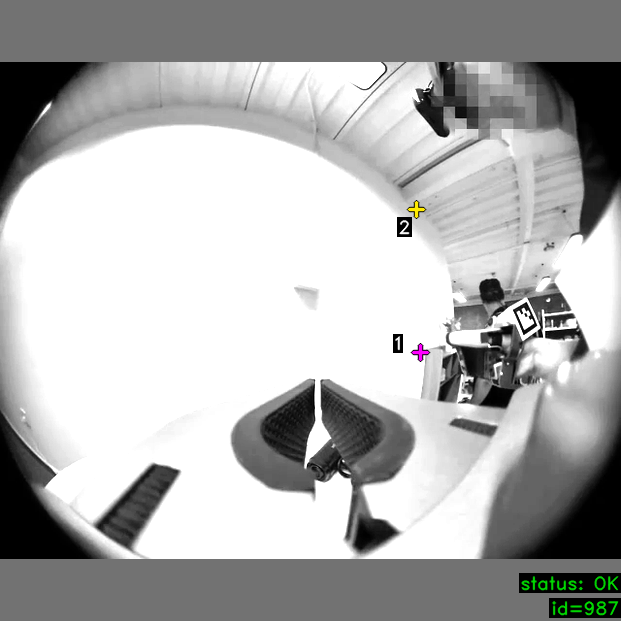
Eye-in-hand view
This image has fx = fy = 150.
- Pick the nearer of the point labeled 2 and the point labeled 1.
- Looks like the point labeled 1.
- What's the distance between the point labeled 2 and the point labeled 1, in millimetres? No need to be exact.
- About 1503 millimetres, straight-line.
